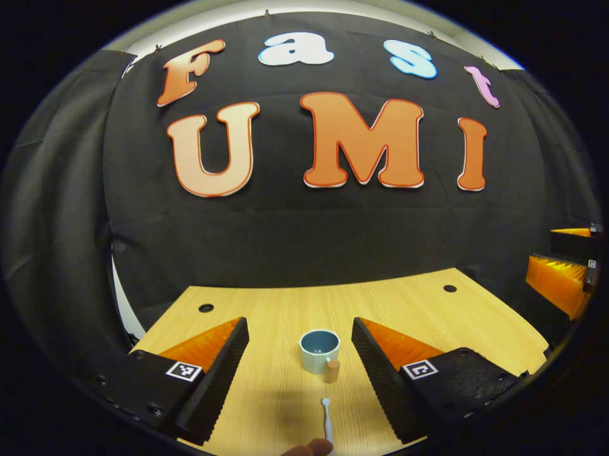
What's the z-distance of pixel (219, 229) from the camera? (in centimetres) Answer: 62.4 cm
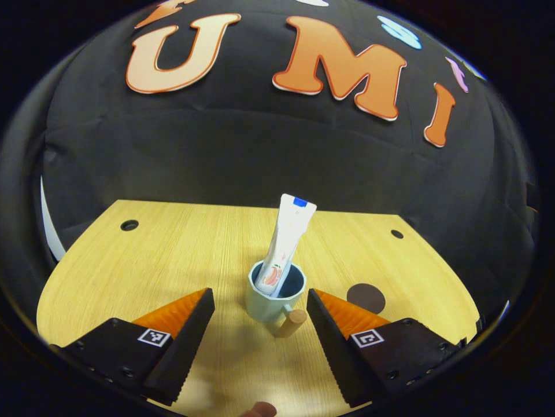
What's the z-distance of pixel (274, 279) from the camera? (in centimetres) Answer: 20.7 cm
